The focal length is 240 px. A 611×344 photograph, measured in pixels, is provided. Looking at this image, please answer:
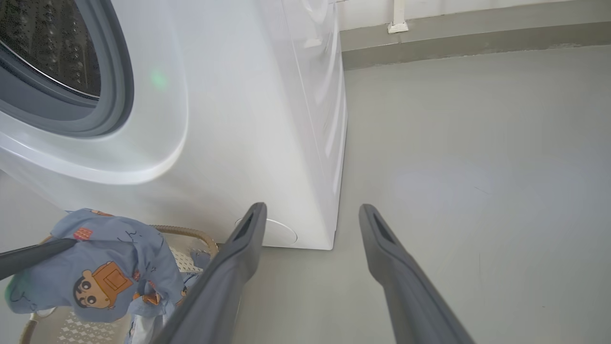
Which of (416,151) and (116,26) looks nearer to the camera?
(116,26)

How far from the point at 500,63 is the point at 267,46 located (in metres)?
0.863

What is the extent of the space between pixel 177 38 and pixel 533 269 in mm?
534

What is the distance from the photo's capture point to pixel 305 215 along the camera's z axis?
1.107 feet

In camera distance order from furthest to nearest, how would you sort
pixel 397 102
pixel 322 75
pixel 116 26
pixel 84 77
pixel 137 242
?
1. pixel 397 102
2. pixel 84 77
3. pixel 322 75
4. pixel 137 242
5. pixel 116 26

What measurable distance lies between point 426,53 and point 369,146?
46.4 centimetres

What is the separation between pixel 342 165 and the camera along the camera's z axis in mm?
551

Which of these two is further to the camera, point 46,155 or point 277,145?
point 46,155

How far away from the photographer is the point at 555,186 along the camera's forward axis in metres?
0.412

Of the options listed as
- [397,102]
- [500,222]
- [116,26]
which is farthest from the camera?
[397,102]

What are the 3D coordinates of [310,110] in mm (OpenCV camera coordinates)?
(7, -68, 265)

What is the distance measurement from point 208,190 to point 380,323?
31.6 cm

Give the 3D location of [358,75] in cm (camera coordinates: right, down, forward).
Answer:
(19.8, -34.6, 85.2)

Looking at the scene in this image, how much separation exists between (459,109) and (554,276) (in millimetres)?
428

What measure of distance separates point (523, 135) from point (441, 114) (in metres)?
0.181

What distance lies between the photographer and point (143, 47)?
0.202m

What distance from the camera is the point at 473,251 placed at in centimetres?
37.5

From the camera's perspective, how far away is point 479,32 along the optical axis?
0.718 m

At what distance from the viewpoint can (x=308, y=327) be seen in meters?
0.356

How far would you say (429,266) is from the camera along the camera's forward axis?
1.230ft

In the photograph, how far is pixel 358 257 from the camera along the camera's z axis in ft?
1.352

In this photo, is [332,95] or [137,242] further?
[332,95]

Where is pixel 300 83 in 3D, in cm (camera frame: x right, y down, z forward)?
(-0.4, -8.4, 22.7)
